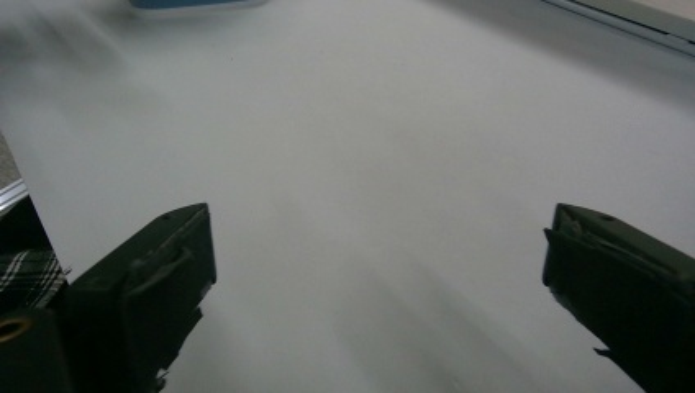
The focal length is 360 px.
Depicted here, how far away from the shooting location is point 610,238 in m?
0.071

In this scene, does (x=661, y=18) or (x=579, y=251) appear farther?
(x=661, y=18)

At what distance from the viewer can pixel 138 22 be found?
0.261 meters

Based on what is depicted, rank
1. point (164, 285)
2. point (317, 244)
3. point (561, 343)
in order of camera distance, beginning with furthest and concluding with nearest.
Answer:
1. point (317, 244)
2. point (561, 343)
3. point (164, 285)

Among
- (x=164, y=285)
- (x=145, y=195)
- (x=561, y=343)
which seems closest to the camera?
(x=164, y=285)

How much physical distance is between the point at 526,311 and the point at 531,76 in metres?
0.131

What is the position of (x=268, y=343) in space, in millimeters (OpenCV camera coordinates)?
(-29, 55, 132)

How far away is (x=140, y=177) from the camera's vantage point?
181mm

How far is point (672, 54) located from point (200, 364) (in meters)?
0.276

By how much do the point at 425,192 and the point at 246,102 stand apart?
115 mm

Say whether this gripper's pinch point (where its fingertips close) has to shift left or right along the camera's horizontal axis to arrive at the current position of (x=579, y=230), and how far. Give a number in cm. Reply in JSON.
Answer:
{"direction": "right", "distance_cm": 4.2}

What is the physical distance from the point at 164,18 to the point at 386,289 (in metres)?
0.256

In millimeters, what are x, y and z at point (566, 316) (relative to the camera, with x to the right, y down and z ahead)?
(79, 43, 127)

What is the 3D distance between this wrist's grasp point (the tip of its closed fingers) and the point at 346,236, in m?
0.043

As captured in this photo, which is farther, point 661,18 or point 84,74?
point 84,74

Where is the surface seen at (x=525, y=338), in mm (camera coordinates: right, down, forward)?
(63, 50, 125)

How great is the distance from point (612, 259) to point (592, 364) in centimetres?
7.3

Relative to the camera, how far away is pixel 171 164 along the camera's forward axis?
0.184 m

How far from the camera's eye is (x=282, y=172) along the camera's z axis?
17.5 cm

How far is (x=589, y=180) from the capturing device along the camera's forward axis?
0.156 m

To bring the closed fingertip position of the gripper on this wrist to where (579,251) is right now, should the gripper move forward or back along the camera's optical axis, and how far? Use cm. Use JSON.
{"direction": "back", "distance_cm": 3.6}

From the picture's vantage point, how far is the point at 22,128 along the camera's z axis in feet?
0.682

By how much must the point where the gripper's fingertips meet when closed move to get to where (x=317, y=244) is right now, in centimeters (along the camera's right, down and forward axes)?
(-2.1, 1.4, 4.0)

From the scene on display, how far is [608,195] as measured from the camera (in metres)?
0.151

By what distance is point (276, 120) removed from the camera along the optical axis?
194 mm

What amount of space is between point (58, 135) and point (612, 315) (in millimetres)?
262

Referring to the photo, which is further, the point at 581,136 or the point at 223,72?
the point at 223,72
